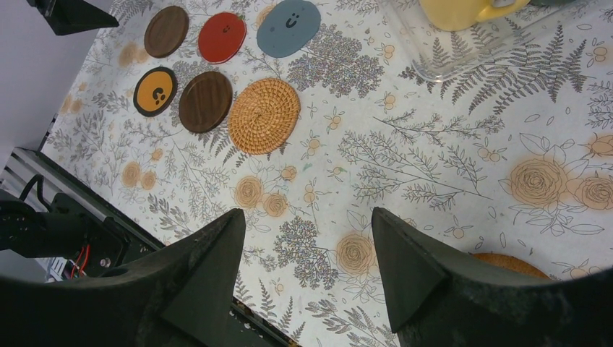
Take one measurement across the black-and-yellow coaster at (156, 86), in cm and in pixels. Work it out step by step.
Physical span ~ 8.3 cm
Edge pixels: (138, 110), (172, 71)
Apparent span = sqrt((172 - 138)**2 + (110 - 71)**2) = 52 px
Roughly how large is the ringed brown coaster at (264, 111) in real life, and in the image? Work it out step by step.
Physical span ~ 9.8 cm
Edge pixels: (247, 152), (280, 80)
Apparent span = sqrt((280 - 247)**2 + (152 - 80)**2) = 79 px
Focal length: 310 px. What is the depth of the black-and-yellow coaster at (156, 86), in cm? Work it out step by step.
Depth = focal length * physical span / apparent span = 310 * 8.3 / 52 = 49.5 cm
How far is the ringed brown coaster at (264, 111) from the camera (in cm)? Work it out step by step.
Depth = focal length * physical span / apparent span = 310 * 9.8 / 79 = 38.5 cm
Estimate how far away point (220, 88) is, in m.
0.421
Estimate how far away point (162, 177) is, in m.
0.439
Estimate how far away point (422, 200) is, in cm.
29.7
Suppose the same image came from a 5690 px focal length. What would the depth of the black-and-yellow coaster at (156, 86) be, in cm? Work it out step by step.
Depth = focal length * physical span / apparent span = 5690 * 8.3 / 52 = 908.2 cm
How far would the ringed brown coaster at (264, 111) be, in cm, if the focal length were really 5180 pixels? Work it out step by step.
Depth = focal length * physical span / apparent span = 5180 * 9.8 / 79 = 642.6 cm
